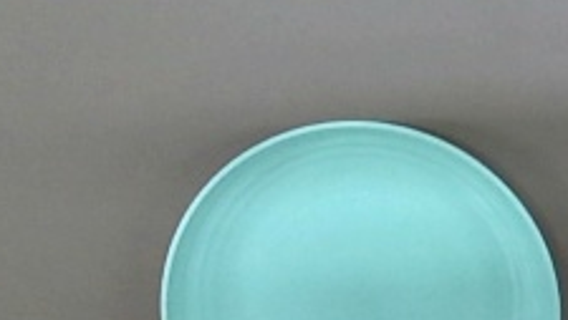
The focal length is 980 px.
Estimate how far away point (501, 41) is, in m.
0.479
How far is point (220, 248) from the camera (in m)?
0.499
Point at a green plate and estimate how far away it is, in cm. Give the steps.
Pixel: (357, 298)
Edges: (162, 309), (559, 309)
Span in pixels = 559 − 162 = 397 px
Real span ≈ 19.8 cm
Depth = focal length × real span / span in pixels = 980 × 19.8 / 397 = 48.9 cm
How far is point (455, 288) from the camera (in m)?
0.501
